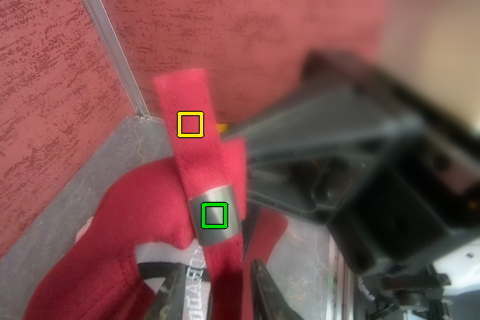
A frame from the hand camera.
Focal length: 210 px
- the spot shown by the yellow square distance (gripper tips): 64 millimeters
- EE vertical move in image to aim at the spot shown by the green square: up
